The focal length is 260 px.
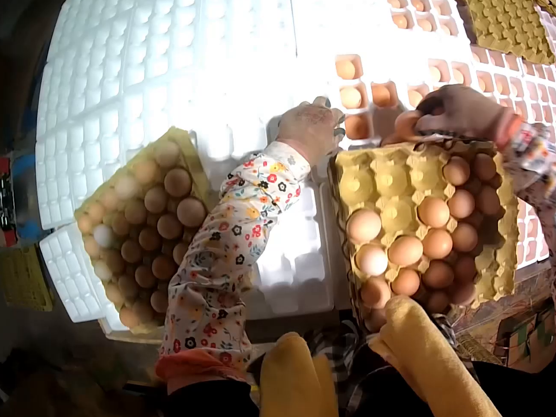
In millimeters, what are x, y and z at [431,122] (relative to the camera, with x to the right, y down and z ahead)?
(172, -102, 254)

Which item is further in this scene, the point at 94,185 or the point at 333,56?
the point at 94,185

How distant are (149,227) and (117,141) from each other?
0.705 feet

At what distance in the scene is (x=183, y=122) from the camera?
0.442 metres

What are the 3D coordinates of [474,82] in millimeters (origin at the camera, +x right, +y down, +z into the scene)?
(392, -268, 385)

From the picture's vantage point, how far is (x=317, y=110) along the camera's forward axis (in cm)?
32.7

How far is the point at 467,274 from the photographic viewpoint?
0.990 feet

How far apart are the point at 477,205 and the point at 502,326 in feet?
6.001

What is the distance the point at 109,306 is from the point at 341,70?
710mm

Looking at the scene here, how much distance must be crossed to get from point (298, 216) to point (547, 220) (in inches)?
17.33

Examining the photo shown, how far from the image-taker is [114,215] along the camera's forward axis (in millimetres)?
381

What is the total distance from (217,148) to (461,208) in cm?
39.7

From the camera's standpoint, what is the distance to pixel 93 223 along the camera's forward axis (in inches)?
15.43

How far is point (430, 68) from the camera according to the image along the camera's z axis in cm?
41.5

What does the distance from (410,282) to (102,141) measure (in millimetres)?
616

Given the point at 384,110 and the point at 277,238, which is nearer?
the point at 384,110

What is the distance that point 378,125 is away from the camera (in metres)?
0.417

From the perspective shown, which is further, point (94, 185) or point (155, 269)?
point (94, 185)

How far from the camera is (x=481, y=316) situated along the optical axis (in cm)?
126.9

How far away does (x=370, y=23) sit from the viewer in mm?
394

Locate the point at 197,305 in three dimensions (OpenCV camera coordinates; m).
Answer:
(-0.073, 0.084, 0.213)
